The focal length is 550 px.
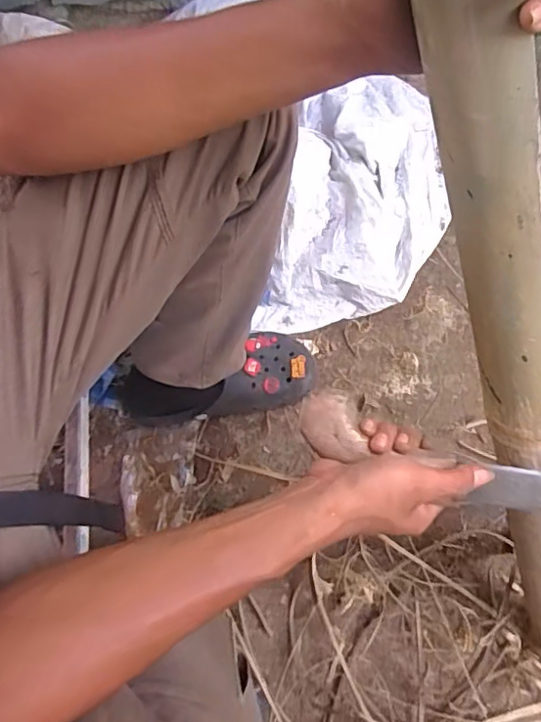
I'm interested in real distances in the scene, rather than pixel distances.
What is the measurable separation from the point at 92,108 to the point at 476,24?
0.227 metres

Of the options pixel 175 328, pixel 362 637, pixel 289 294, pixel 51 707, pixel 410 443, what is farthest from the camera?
pixel 289 294

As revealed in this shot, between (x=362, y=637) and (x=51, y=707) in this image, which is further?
(x=362, y=637)

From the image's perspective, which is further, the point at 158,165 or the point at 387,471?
the point at 387,471

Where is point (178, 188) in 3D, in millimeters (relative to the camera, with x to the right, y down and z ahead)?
(-65, -127, 384)

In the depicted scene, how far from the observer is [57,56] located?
32.0cm

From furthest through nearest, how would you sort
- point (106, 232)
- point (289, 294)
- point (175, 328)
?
point (289, 294)
point (175, 328)
point (106, 232)

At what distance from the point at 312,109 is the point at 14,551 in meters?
0.714

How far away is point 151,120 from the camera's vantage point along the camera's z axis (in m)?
0.319

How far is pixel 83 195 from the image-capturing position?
1.270ft

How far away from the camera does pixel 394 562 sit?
2.246ft

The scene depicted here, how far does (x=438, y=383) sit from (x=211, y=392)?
322 mm

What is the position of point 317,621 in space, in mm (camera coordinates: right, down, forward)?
(61, 294, 708)

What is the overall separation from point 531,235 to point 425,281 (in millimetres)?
543

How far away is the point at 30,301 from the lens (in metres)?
0.421

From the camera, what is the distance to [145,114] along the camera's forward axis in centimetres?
31.7

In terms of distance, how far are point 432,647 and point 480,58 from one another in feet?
2.183

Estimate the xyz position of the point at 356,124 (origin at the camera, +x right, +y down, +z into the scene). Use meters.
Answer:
(0.136, -0.377, 0.800)

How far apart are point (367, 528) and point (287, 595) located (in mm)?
360

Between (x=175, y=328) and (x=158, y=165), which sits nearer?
(x=158, y=165)

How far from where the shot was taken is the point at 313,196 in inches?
31.06

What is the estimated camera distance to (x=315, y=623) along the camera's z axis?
707 millimetres

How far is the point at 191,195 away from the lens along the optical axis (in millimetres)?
390
